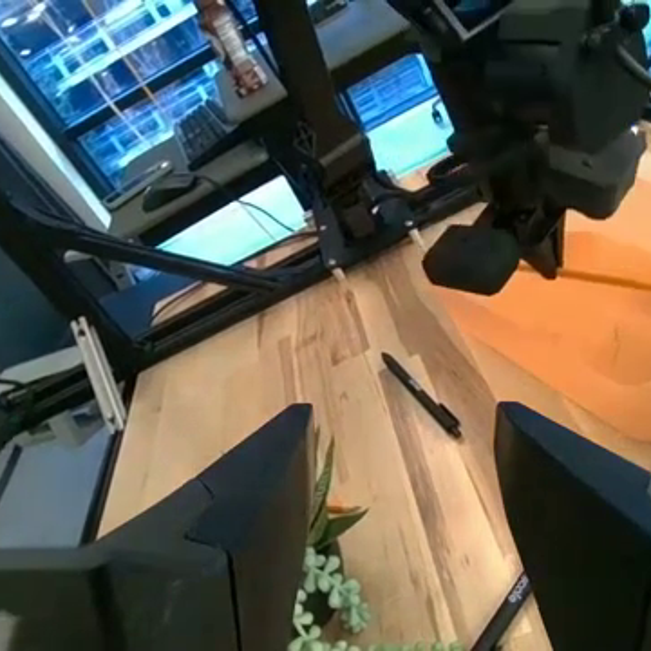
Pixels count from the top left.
Which way, leftward or rightward in the camera's view, must the plant at (335,518) be slid to knock into the pen at (436,407)?
rightward

If a spotlight sweeping sideways lit the pen at (436,407) first and then the plant at (335,518), which way was it moving, right or left?
left

